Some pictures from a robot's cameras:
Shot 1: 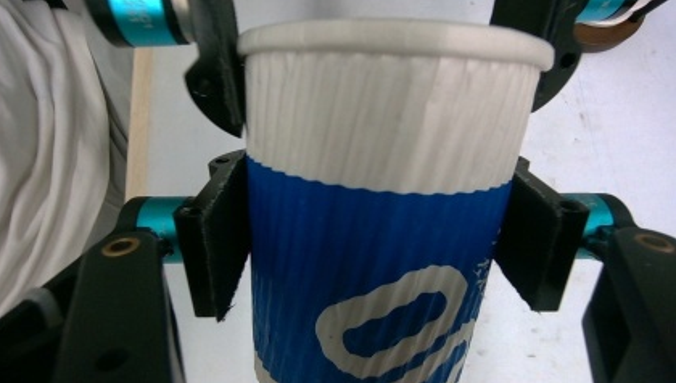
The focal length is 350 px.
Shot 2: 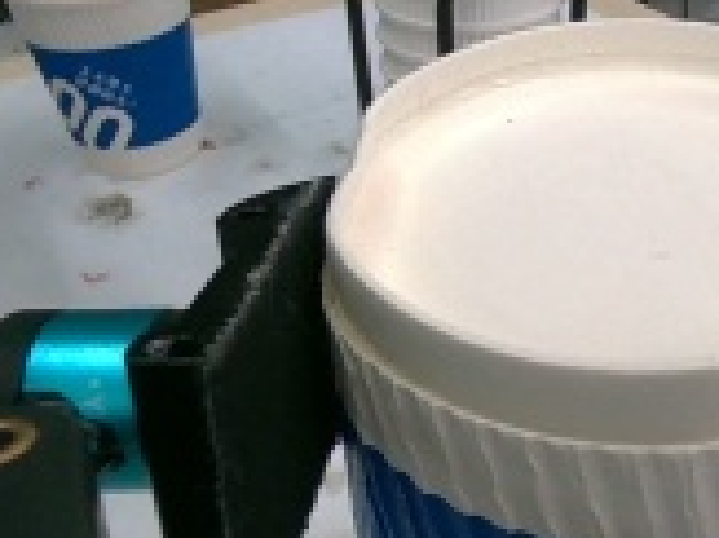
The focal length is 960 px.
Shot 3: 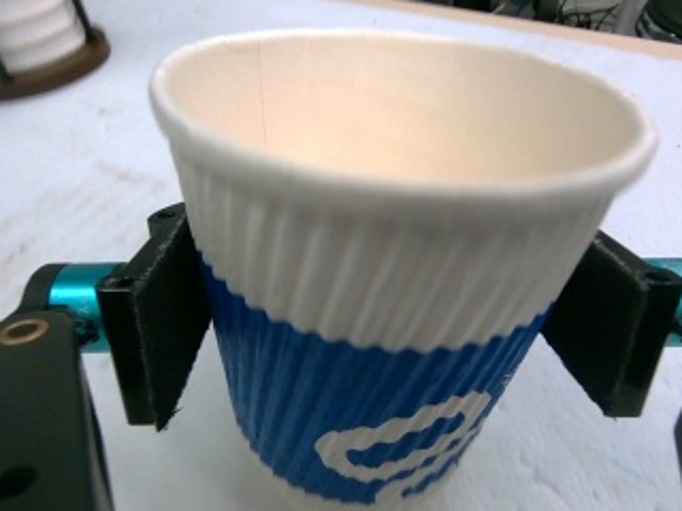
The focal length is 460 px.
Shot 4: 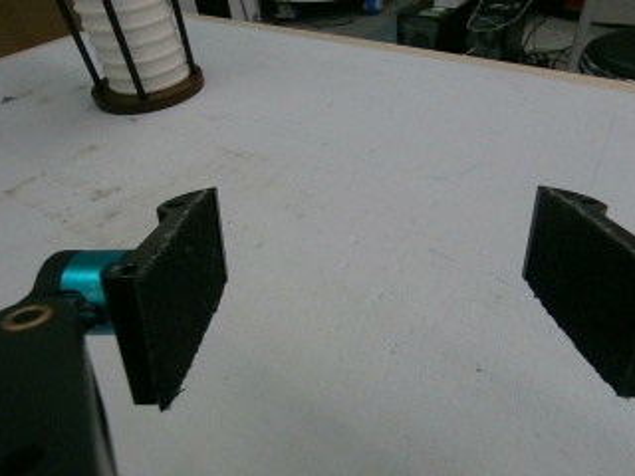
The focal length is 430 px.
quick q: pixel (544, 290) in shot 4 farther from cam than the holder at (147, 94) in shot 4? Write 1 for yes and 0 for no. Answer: 0
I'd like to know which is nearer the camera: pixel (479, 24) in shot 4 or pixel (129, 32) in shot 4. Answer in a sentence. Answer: For pixel (479, 24) in shot 4 versus pixel (129, 32) in shot 4, closer to the camera is pixel (129, 32) in shot 4.
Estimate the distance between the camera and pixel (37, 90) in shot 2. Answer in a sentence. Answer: Pixel (37, 90) in shot 2 lies at roughly 23.0 in from the camera.
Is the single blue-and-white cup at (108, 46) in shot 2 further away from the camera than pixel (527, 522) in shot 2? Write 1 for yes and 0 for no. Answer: 1
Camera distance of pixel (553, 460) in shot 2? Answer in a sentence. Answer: The picture puts pixel (553, 460) in shot 2 at a depth of 2.9 in.
